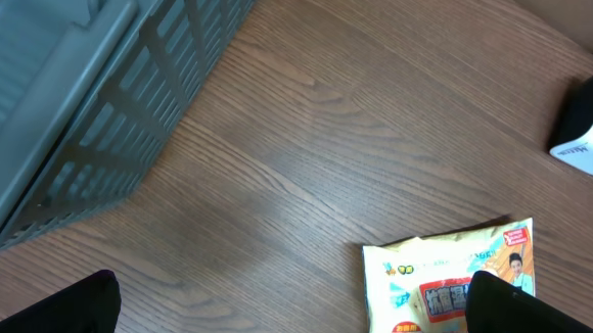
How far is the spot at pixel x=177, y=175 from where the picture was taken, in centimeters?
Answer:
37.7 centimeters
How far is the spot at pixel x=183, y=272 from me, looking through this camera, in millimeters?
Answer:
367 millimeters
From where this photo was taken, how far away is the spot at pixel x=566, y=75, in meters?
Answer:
0.466 meters
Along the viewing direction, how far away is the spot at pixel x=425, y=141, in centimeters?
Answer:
42.6 centimeters
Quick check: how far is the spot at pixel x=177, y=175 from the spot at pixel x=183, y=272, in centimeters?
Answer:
11.0 centimeters
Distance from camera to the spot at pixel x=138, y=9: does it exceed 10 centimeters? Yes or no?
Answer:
yes
